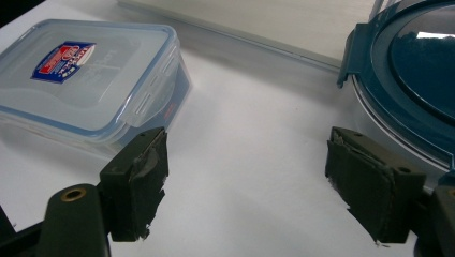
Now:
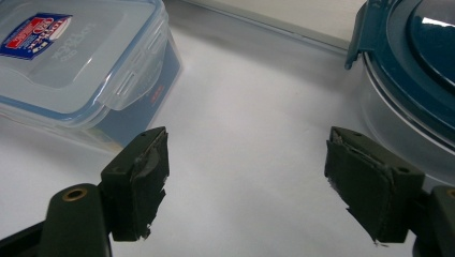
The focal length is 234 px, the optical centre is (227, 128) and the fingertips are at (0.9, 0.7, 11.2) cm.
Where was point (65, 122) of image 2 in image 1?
[92, 138]
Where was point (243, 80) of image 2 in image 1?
[247, 97]
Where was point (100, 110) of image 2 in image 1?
[121, 127]
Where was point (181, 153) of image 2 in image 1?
[191, 166]
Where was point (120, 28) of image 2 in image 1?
[138, 54]
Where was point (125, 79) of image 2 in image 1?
[143, 100]
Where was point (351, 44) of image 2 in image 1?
[342, 66]
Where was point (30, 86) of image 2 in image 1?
[61, 106]
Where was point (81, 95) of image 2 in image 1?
[105, 115]
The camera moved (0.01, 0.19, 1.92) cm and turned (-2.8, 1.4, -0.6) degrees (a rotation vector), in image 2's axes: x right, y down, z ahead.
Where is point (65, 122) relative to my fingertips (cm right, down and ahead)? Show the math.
Same point in image 1: (92, 138)
Lens distortion: small
With the camera's turn undone = (92, 138) rotated by (2.8, -1.4, 0.6) degrees = (84, 125)
Parallax in x = 84 - 65 = 19 px
Pixels from centre = 84 - 227 = -143 px
Depth = (focal length × move right - pixels from centre × move ahead) / parallax = (234 × 0.01 - (-143) × 1.92) / 19 = (2.34 - (-274.56)) / 19 = 276.9 / 19 = 14.6 cm
Right of the camera = (x - centre x) × depth / focal length = (65 - 227) × 14.6 / 234 = -10.1 cm
Down from the camera = (y - centre y) × depth / focal length = (122 - 128) × 14.6 / 234 = -0.4 cm
From the fingertips = (right, down, depth) - fingertips = (-10.1, -0.4, 14.6) - (0.9, 0.7, 11.2) = (-11.0, -1.1, 3.4) cm
Between the fingers? no
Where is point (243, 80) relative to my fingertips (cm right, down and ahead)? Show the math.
Same point in image 1: (247, 97)
Lens distortion: small
With the camera's turn undone = (247, 97) rotated by (2.8, -1.4, 0.6) degrees = (242, 86)
Parallax in y = 86 - 80 = 6 px, too small to triangulate
Estimated depth ≈ 21.8 cm
Right of the camera = (x - centre x) × depth / focal length = (243 - 227) × 21.8 / 234 = 1.5 cm
Down from the camera = (y - centre y) × depth / focal length = (80 - 128) × 21.8 / 234 = -4.5 cm
From the fingertips = (right, down, depth) - fingertips = (1.5, -4.5, 21.8) - (0.9, 0.7, 11.2) = (0.6, -5.2, 10.6) cm
Between the fingers? no
